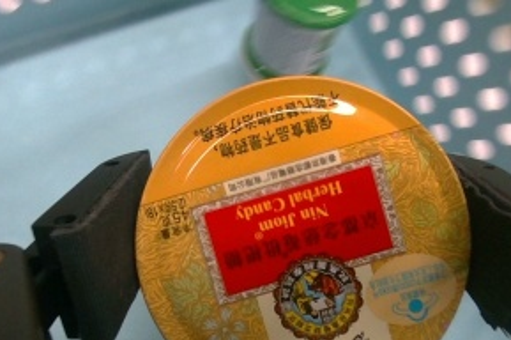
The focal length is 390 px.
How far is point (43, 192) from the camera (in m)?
0.160
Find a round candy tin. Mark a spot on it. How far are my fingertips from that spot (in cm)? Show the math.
Where the fingertips would meet: pixel (285, 195), depth: about 10.8 cm
Round candy tin: pixel (303, 225), depth: about 7.3 cm
Ahead = object depth - fingertip depth = 7.3 - 10.8 = -3.5 cm
Right of the fingertips: about 0.2 cm
Down from the fingertips: about 0.7 cm
Straight-line distance = sqrt(ahead^2 + right^2 + down^2) = sqrt((-3.5)^2 + 0.2^2 + 0.7^2) = 3.6 cm
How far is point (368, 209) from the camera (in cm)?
7.3
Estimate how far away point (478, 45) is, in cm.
14.0
